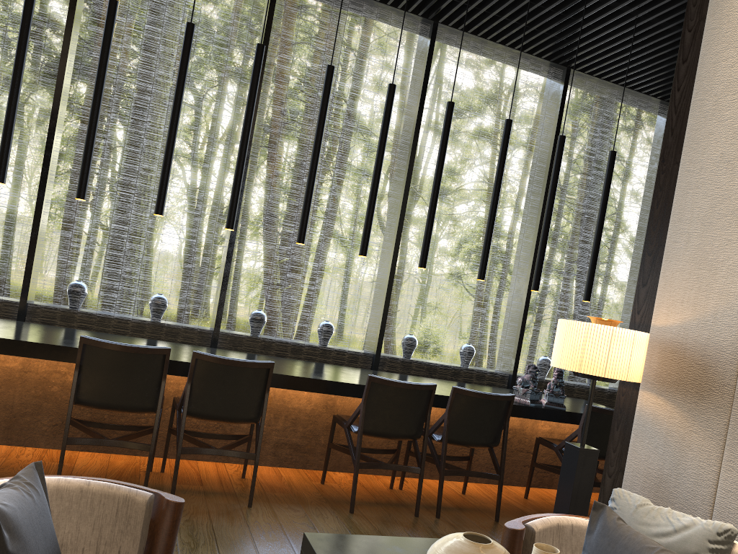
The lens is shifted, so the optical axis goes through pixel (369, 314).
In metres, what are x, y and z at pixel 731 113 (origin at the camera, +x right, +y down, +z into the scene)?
(1.49, -0.83, 2.62)

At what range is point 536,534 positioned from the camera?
90.0 inches

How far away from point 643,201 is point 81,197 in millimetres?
5912

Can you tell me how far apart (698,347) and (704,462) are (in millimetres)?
458

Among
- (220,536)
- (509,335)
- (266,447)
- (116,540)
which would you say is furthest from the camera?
(509,335)

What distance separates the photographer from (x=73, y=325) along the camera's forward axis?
517 centimetres

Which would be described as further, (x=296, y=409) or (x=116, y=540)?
(x=296, y=409)

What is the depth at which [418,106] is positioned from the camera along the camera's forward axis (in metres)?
5.95

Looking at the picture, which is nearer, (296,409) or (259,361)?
(259,361)

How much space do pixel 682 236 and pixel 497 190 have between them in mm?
2290

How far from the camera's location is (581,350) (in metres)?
2.61

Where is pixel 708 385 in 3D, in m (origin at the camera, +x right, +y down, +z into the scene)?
(1.34, 0.28, 2.51)

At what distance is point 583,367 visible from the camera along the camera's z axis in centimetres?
260

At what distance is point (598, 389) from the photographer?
272 inches

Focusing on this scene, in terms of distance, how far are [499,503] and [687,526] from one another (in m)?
2.14

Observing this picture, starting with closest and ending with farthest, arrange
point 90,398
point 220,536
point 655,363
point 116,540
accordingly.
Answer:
point 116,540
point 655,363
point 220,536
point 90,398

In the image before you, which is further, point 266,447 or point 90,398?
point 266,447

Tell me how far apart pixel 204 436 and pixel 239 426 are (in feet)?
1.58

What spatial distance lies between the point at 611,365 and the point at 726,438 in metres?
0.49

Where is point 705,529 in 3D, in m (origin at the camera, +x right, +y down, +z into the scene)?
(1.07, 0.68, 2.03)

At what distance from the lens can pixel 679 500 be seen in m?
2.56

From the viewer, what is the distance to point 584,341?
2.60 m

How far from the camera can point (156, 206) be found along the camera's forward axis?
4.15m
